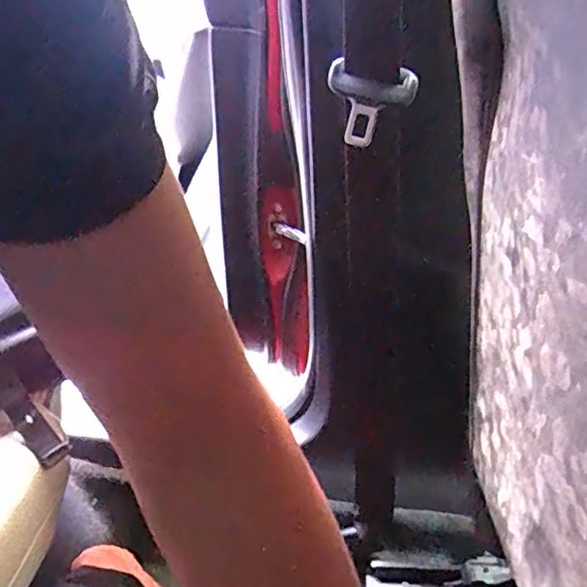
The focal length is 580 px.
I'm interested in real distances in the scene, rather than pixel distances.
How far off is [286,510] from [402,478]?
50.1 centimetres

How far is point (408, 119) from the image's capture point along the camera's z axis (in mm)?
491

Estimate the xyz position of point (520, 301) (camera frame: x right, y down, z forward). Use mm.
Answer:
(145, 5, 372)

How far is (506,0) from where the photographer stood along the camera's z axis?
36.4 centimetres

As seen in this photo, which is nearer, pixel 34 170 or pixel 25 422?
pixel 34 170

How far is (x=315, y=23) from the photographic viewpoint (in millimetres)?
538

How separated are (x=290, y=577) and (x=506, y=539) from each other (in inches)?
8.74

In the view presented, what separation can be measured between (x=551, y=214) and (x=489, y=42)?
0.161 m

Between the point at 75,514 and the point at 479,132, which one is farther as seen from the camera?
the point at 75,514

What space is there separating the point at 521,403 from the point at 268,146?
48.3cm

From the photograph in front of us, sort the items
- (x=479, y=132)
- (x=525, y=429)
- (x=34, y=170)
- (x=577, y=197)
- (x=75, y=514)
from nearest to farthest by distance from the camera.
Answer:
(x=34, y=170) < (x=577, y=197) < (x=525, y=429) < (x=479, y=132) < (x=75, y=514)

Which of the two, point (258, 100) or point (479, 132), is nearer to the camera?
point (479, 132)

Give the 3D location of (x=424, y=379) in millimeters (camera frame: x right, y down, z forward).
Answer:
(148, 97, 660)

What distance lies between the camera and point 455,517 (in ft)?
2.291

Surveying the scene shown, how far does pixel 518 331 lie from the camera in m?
0.378

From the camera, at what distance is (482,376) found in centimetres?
47.1

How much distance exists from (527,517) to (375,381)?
324mm

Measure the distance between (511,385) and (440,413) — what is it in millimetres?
283

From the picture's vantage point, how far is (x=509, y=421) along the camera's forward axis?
408mm

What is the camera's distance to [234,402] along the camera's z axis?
0.246 meters

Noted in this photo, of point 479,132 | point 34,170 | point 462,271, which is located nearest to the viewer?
point 34,170

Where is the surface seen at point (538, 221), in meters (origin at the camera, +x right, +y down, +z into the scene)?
(0.135, -0.040, 0.322)

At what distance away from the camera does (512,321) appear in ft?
1.286
